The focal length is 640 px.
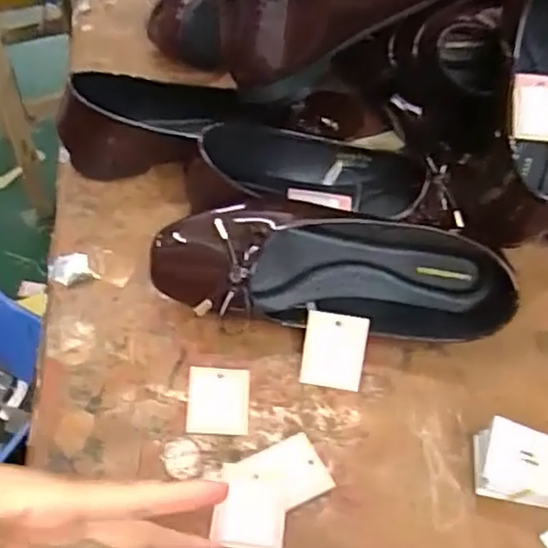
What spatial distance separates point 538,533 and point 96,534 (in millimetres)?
267

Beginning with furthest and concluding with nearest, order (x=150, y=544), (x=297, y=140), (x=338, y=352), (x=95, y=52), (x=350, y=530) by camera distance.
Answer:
(x=95, y=52) > (x=297, y=140) > (x=338, y=352) > (x=350, y=530) > (x=150, y=544)

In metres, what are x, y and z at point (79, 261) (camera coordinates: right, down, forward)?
(-0.146, -0.007, 0.483)

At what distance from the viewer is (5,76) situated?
1.259 metres

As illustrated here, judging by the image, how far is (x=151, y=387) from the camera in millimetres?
421

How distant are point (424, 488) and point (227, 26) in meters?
0.340

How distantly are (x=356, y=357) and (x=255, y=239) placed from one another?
4.13 inches

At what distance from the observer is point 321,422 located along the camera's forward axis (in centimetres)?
41.5

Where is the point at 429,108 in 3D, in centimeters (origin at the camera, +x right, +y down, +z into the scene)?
(12.6, -13.0, 55.5)

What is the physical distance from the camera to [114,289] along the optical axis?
47.2cm

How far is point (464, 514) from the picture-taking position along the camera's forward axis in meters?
0.381

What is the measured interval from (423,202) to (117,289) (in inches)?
9.32

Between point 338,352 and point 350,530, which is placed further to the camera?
point 338,352

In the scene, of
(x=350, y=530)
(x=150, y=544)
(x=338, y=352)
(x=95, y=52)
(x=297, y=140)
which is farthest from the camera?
(x=95, y=52)

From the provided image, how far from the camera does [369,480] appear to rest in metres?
0.388

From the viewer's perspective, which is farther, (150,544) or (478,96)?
(478,96)

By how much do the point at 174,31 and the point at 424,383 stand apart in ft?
1.339

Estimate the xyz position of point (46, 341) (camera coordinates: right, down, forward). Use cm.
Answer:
(-15.9, 4.8, 44.1)

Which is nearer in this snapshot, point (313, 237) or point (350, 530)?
point (350, 530)

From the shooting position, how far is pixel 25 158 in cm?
140.6

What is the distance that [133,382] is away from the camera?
42.2cm

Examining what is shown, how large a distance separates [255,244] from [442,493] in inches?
7.87

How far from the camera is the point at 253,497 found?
36.4 cm
